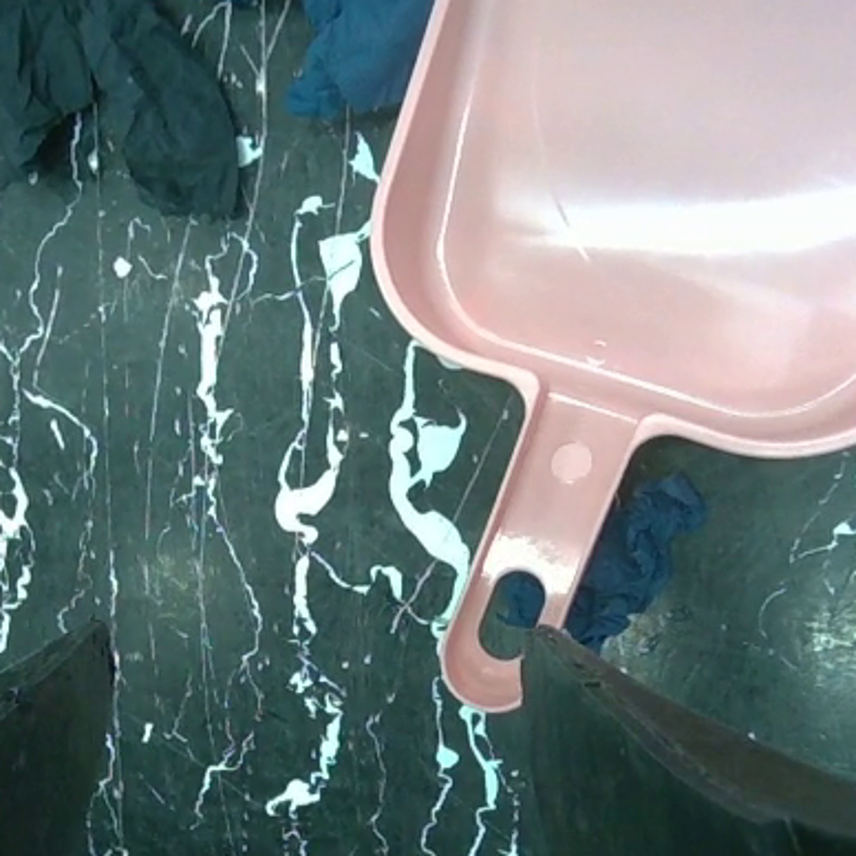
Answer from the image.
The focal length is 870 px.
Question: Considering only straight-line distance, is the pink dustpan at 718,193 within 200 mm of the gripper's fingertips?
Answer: Yes.

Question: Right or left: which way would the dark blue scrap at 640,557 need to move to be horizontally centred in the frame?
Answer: Left.

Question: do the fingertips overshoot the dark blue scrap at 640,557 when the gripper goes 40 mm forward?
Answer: No.

